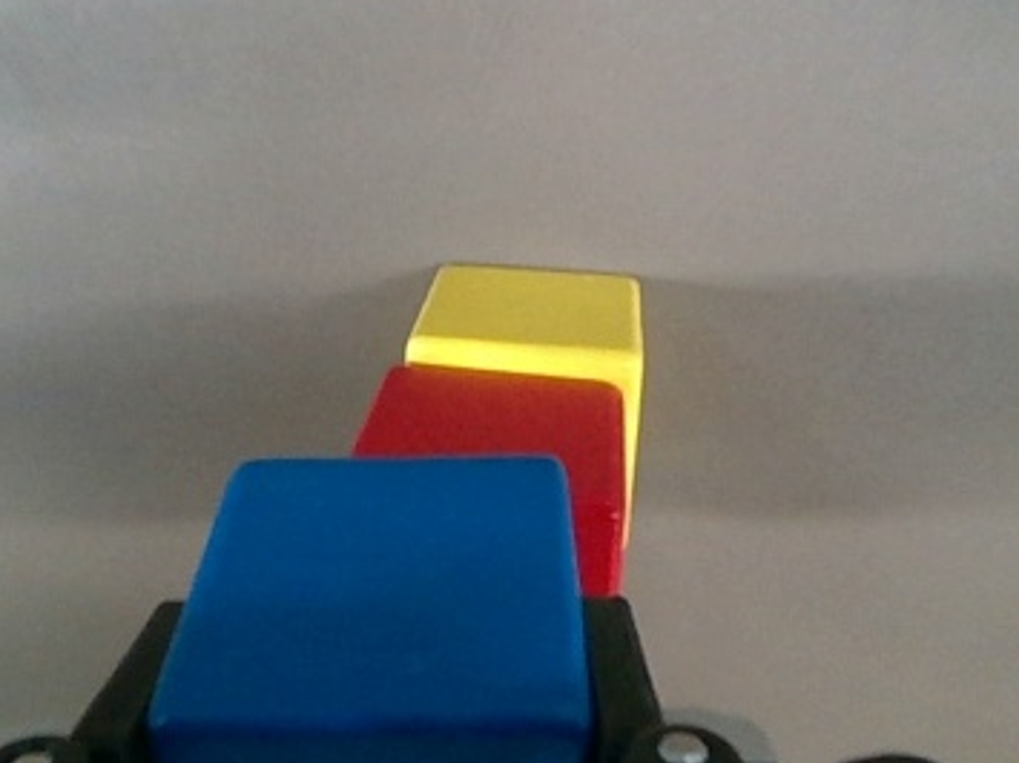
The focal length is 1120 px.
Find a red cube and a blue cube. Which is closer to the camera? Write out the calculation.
Red cube: pixel (498, 411), depth ≈ 21.8 cm
Blue cube: pixel (371, 655), depth ≈ 12.8 cm
Compare the depths: 12.8 < 21.8
Answer: blue cube
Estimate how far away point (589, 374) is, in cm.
23.1
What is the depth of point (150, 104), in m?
0.27
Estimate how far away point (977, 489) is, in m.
0.28
